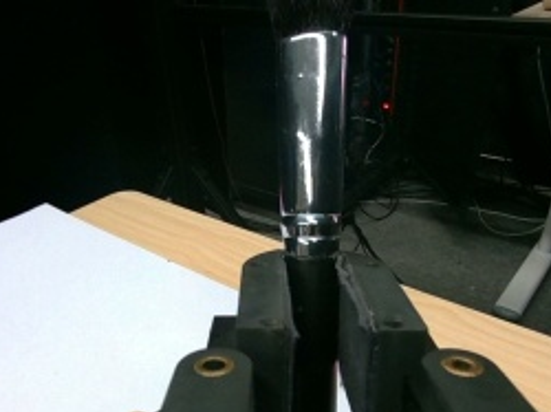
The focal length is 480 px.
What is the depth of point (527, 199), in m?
1.84
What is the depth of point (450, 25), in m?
0.93
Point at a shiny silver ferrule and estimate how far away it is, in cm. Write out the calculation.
Position in the image: (311, 69)
Opposite edges: (308, 256), (312, 34)
Size in pixels = √((312 − 308)² + (256 − 34)²) = 222 px
Physical size ≈ 3.9 cm
Distance from the camera = focal length × physical size ÷ size in pixels = 480 × 3.9 ÷ 222 = 8.4 cm
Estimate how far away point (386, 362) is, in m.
0.07
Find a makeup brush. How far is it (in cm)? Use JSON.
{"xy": [311, 23], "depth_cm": 8.2}
